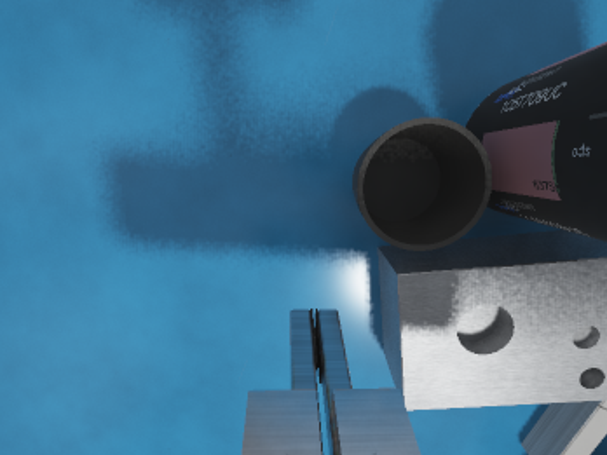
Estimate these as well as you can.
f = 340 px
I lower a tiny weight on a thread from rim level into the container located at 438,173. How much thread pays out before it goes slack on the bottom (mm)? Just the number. 43
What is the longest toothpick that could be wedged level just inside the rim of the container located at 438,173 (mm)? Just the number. 47
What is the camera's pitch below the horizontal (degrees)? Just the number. 79
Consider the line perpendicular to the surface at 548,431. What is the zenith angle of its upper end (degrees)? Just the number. 90
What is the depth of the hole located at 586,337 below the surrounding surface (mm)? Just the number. 4
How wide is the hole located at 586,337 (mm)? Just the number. 11
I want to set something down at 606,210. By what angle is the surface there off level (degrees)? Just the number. 90
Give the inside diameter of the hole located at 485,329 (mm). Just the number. 23
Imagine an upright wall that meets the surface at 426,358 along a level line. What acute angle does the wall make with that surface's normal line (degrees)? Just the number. 0
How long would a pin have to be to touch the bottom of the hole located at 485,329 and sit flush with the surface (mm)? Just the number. 11
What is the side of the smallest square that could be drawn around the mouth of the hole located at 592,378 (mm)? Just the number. 10
